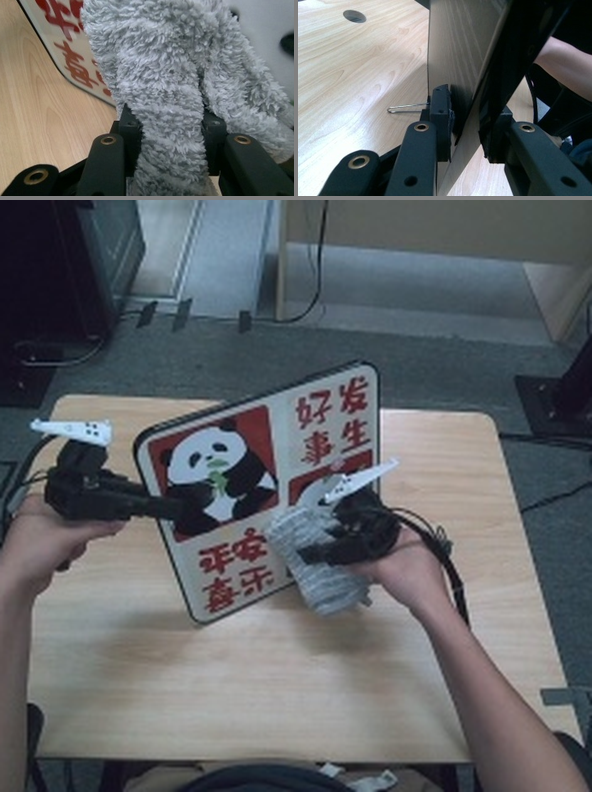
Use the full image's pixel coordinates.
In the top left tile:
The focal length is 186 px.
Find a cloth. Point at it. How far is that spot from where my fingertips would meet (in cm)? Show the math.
Where the fingertips would meet: at (163, 111), depth ≈ 11.2 cm
Cloth: at (169, 101), depth ≈ 7.5 cm
Ahead = object depth − fingertip depth = 7.5 − 11.2 = -3.7 cm
Right of the fingertips ≈ 0.0 cm
Down from the fingertips ≈ -0.6 cm
Distance = √(ahead² + right² + down²) = √((-3.7)² + 0.0² + (-0.6)²) = 3.7 cm
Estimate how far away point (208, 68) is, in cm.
7.8
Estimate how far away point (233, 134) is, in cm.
7.4
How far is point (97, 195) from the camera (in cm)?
4.8
